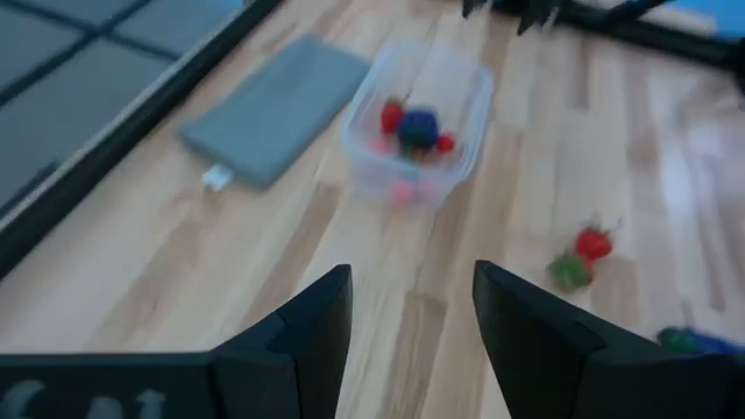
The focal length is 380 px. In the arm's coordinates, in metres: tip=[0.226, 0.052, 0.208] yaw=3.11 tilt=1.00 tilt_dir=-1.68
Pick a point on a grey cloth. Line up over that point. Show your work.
Grey cloth: pixel (257, 129)
Going straight down, the gripper lands at: (353, 411)
Gap right in the picture: about -0.118 m
Gap up in the picture: about 0.269 m
Picture right, in the arm's axes = (cos(yaw), sin(yaw)) = (cos(3.11), sin(3.11)) = (-1.000, 0.032)
Picture up, in the arm's axes = (-sin(yaw), cos(yaw)) = (-0.032, -1.000)
Move = gap right * picture right + gap up * picture up = -0.118 * (-1.000, 0.032) + 0.269 * (-0.032, -1.000) = (0.109, -0.273) m
Goal = tip + move = (0.226, 0.052) + (0.109, -0.273) = (0.335, -0.221) m
Distance to move = sqrt(0.109^2 + (-0.273)^2) = 0.294 m
Lined up before the move (within 0.02 m)? 0.294 >= 0.02, so no
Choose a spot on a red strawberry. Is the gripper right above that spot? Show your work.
Red strawberry: pixel (391, 114)
Going straight down, the gripper lands at: (353, 411)
Gap right in the picture: about 0.029 m
Gap up in the picture: about 0.299 m
Picture right, in the arm's axes = (cos(yaw), sin(yaw)) = (cos(3.11), sin(3.11)) = (-1.000, 0.032)
Picture up, in the arm's axes = (-sin(yaw), cos(yaw)) = (-0.032, -1.000)
Move = gap right * picture right + gap up * picture up = 0.029 * (-1.000, 0.032) + 0.299 * (-0.032, -1.000) = (-0.039, -0.298) m
Goal = tip + move = (0.226, 0.052) + (-0.039, -0.298) = (0.187, -0.246) m
Distance to move = sqrt((-0.039)^2 + (-0.298)^2) = 0.301 m
Lined up (within 0.02 m)? 0.301 >= 0.02, so no
